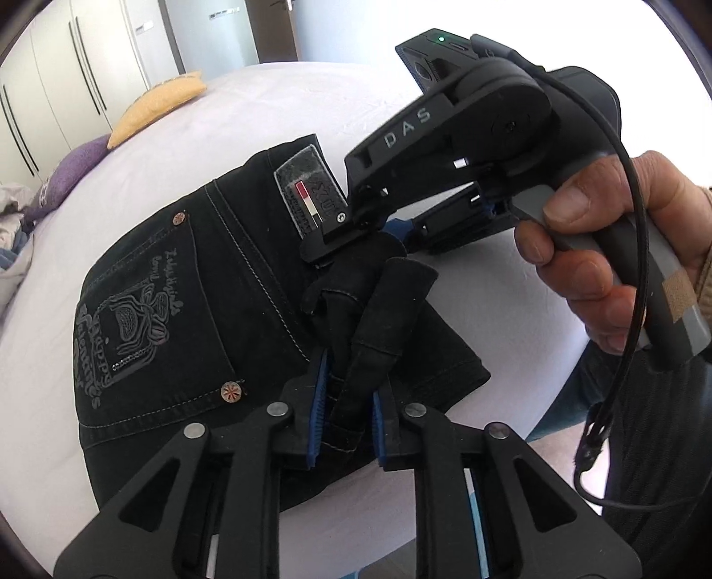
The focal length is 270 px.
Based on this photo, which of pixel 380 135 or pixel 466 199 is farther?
pixel 466 199

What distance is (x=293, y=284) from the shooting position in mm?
140

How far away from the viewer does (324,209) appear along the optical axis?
0.467 ft

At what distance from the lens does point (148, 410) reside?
109mm

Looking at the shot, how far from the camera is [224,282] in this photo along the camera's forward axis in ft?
0.47

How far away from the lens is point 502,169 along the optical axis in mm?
90

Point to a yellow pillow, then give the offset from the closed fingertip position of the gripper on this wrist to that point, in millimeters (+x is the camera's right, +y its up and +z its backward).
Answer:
(156,107), offset (-683, 657, -464)

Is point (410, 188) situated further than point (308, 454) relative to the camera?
Yes

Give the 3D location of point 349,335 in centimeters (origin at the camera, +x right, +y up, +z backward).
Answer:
(-0.2, -1.7, -10.1)

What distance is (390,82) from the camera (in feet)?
1.30

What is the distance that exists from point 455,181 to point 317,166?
0.08 m

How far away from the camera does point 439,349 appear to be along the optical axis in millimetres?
118

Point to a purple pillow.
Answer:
[76, 174]

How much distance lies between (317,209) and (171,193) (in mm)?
248

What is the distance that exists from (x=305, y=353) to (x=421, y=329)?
0.06 metres

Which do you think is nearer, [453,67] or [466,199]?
[453,67]

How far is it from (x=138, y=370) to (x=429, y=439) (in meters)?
0.16

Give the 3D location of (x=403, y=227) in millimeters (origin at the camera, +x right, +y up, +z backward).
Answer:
(31, 39, -169)

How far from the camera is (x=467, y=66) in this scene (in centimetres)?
6.6

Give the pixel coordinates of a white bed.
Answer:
[267,116]
